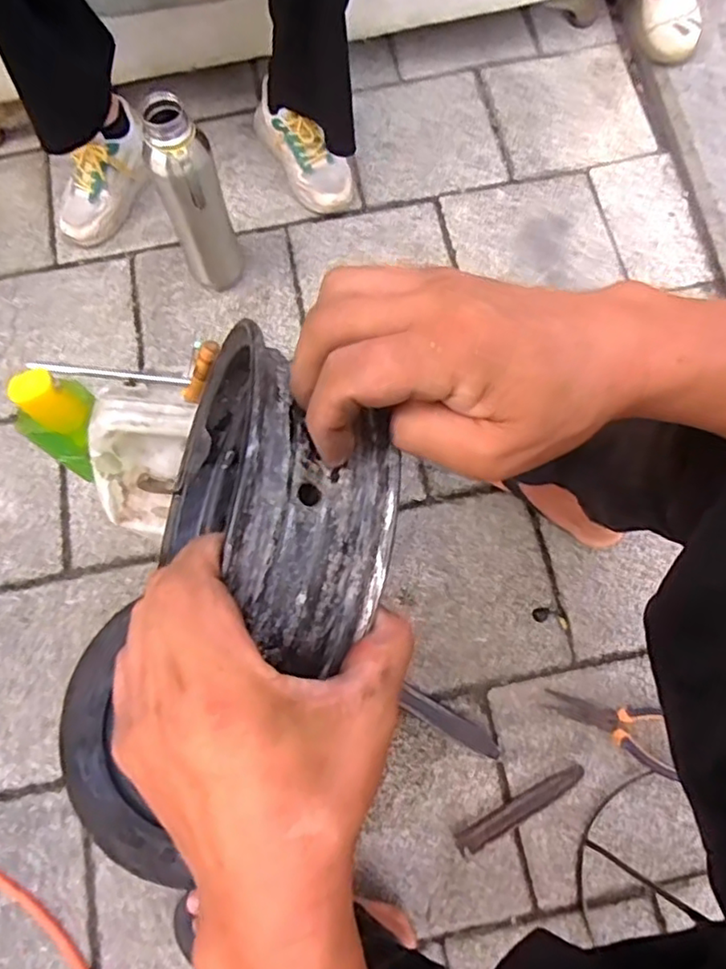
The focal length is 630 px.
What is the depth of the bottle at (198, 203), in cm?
84.9
